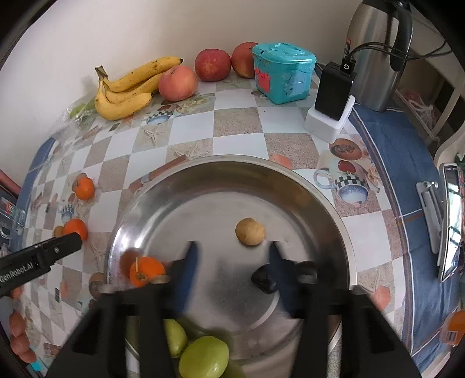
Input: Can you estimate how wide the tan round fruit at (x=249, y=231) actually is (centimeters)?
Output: Looks like 2.6 cm.
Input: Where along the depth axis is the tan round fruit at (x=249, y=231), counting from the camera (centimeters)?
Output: Close to 15.1 cm.
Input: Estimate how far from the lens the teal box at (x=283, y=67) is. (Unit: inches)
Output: Estimated at 7.2 in.
